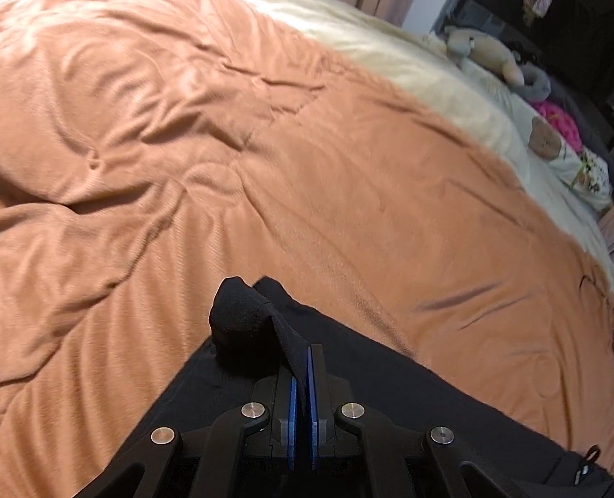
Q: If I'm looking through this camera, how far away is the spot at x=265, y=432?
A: 0.068 m
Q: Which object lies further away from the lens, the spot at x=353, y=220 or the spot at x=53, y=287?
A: The spot at x=353, y=220
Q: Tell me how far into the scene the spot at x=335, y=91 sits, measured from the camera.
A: 0.406 m
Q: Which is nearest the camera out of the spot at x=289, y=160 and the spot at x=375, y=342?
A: The spot at x=375, y=342
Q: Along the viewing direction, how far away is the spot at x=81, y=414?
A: 0.098 m
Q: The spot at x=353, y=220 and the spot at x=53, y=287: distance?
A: 0.222 m
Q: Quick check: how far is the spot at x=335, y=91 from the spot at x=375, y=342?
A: 0.385 m
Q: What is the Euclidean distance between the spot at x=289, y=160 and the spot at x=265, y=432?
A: 0.212 m
